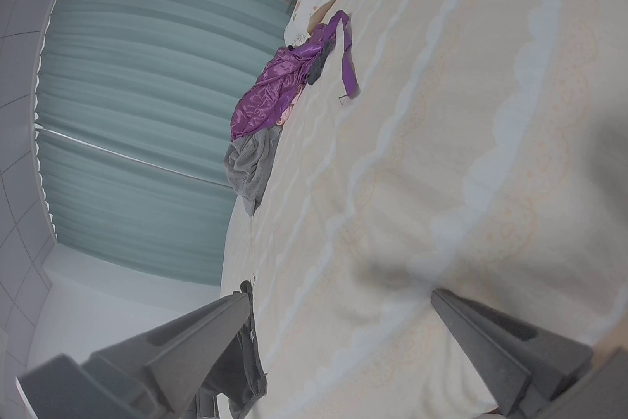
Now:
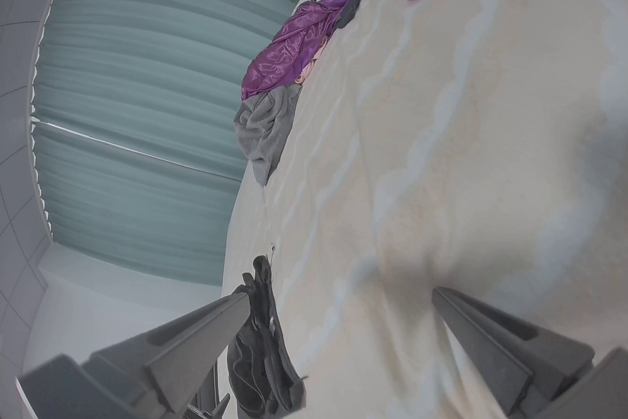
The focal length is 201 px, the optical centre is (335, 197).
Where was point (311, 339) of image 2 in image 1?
[270, 350]
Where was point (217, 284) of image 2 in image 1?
[216, 285]
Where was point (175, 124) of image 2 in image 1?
[174, 134]
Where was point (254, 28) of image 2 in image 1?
[250, 41]
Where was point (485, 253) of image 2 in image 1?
[325, 335]
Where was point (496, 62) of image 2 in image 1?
[358, 221]
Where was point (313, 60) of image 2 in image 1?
[291, 105]
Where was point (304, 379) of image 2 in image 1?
[266, 374]
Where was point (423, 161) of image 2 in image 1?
[316, 269]
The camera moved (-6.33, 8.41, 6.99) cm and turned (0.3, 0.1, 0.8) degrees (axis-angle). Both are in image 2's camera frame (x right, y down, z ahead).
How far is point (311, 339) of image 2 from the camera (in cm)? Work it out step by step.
Match in image 1: (270, 350)
Lens distortion: too large to triangulate
Estimated depth ≈ 14.8 cm
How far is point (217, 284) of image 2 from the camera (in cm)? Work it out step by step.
Match in image 1: (216, 285)
Lens distortion: too large to triangulate
Estimated depth ≈ 230.9 cm
